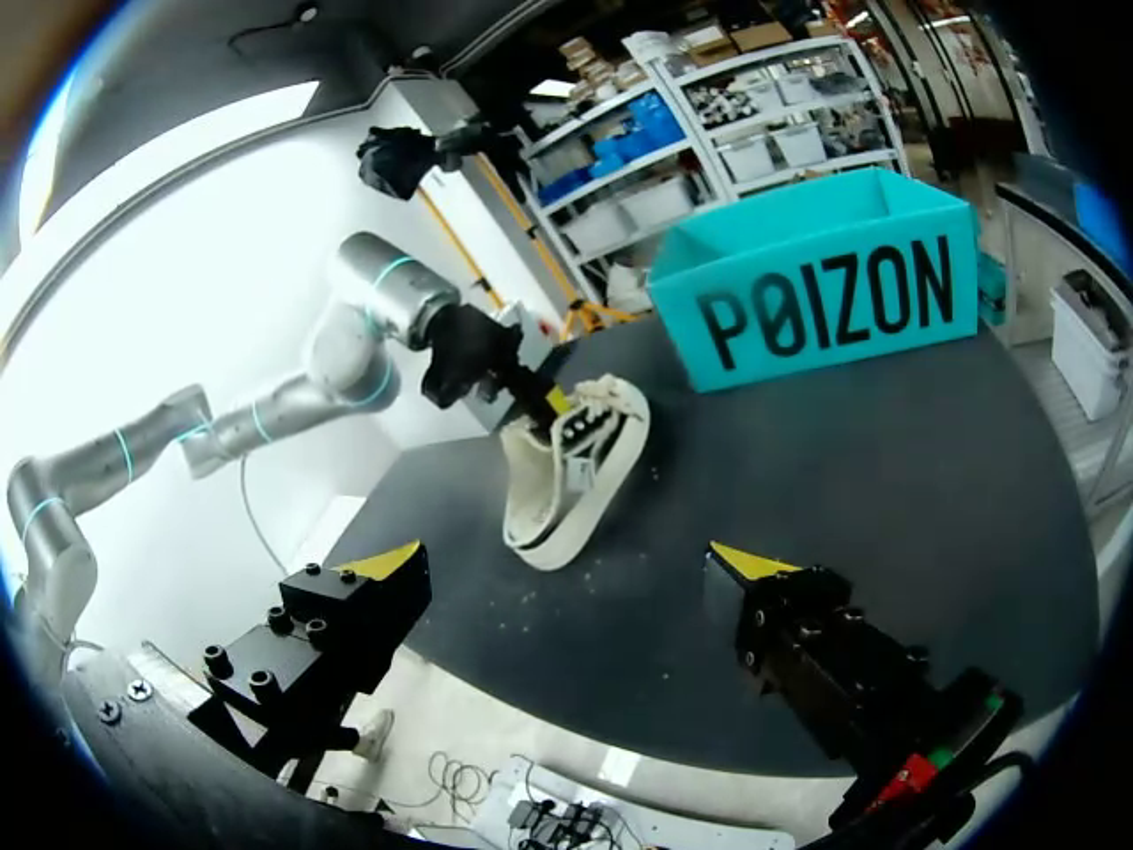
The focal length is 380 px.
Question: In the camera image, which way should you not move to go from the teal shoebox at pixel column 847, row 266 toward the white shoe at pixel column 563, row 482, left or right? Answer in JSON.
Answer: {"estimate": "right"}

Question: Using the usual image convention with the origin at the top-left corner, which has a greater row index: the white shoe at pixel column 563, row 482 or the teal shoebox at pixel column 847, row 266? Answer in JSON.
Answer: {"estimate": "the white shoe"}

